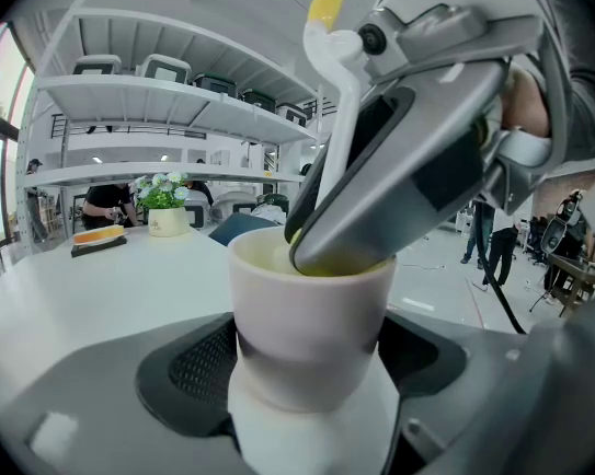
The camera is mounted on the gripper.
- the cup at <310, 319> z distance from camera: 4.9 cm
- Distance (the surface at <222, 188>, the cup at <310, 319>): 469.8 cm
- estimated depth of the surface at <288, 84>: 110.2 cm
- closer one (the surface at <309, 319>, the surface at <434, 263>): the surface at <309, 319>
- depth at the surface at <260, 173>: 107.0 cm
